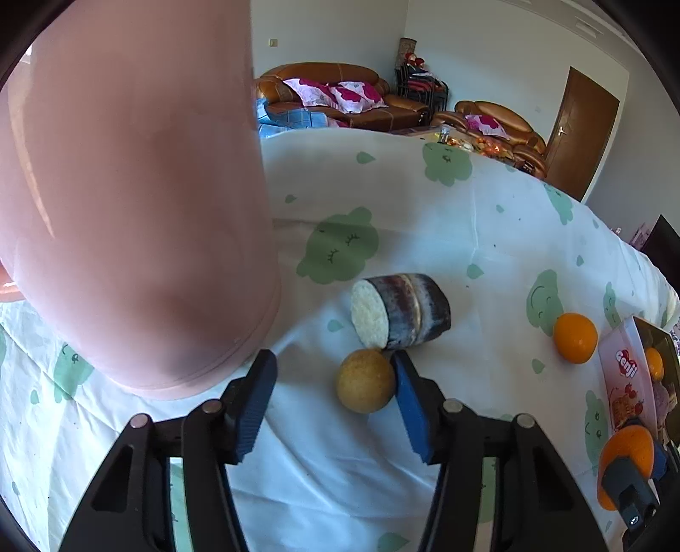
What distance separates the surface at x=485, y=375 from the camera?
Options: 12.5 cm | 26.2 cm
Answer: 12.5 cm
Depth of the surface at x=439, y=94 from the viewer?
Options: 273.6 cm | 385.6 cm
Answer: 273.6 cm
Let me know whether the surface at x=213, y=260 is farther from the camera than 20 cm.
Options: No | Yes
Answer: No
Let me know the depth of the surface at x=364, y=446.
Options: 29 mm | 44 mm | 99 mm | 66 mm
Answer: 99 mm
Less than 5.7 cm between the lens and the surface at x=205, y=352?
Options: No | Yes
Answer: No
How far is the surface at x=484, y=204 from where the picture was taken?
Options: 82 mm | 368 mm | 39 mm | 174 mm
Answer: 174 mm
